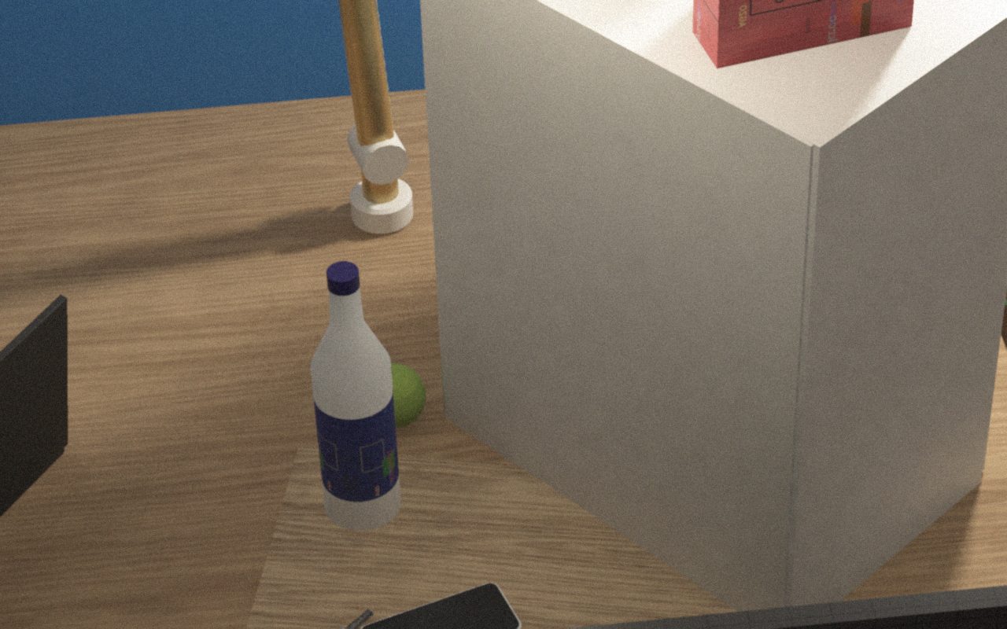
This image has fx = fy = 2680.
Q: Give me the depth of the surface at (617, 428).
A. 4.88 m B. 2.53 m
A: B. 2.53 m
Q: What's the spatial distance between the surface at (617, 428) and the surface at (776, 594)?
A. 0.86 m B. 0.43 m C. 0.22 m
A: C. 0.22 m
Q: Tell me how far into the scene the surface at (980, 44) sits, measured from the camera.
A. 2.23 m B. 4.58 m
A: A. 2.23 m
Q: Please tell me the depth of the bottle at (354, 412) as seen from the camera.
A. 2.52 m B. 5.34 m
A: A. 2.52 m
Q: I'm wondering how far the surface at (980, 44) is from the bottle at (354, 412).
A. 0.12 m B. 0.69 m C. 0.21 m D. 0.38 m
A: B. 0.69 m
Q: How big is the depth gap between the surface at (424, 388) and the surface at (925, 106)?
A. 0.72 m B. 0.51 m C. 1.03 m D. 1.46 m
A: B. 0.51 m
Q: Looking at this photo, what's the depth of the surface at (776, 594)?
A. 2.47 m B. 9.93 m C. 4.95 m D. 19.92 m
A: A. 2.47 m
